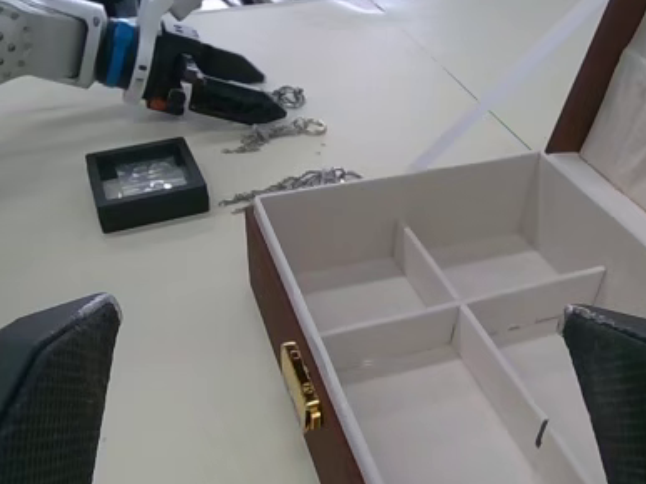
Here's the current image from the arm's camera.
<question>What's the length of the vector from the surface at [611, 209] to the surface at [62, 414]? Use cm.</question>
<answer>30.3 centimetres</answer>
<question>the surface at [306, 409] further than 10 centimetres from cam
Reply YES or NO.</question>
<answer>YES</answer>
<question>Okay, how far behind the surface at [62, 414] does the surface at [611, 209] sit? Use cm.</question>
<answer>24.7 centimetres</answer>
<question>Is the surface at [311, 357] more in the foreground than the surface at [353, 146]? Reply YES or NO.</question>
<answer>YES</answer>
